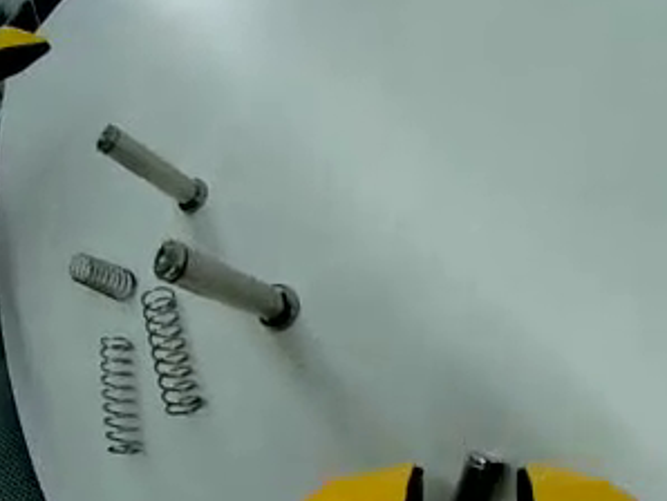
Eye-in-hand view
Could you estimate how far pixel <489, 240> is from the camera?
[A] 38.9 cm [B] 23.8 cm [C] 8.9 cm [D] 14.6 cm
D
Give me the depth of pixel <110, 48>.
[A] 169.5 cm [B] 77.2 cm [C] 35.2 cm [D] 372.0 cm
C
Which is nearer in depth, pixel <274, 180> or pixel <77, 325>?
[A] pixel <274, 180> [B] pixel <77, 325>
A
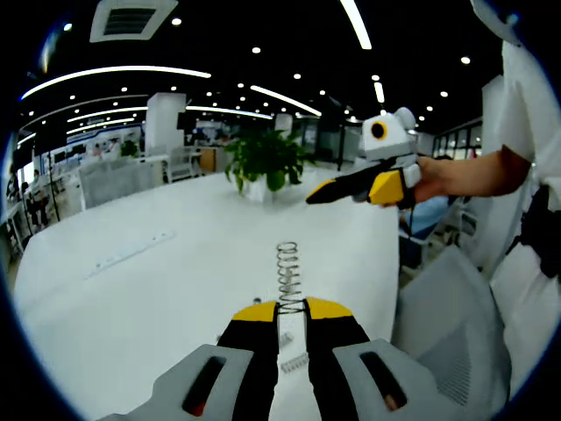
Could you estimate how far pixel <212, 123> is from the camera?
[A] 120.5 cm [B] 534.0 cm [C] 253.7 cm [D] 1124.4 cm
B
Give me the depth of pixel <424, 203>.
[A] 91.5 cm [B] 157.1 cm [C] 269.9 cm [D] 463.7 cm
A
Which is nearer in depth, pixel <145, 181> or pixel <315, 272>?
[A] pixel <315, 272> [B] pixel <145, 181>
A
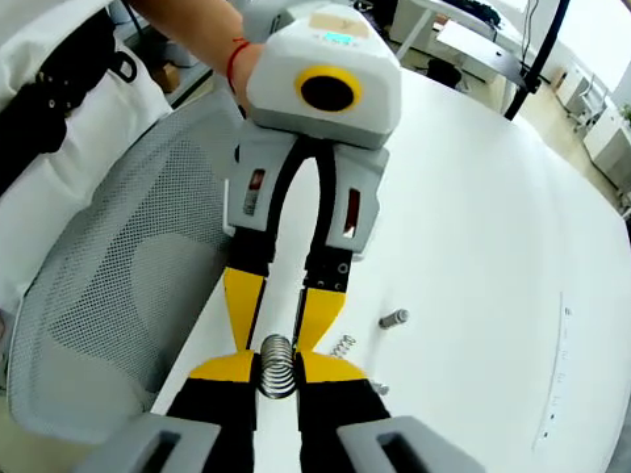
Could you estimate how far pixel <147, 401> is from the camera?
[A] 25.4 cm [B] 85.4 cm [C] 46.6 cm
A
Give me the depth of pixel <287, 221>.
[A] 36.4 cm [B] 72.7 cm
A
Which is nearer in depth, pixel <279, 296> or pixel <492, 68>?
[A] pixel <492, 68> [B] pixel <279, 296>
B
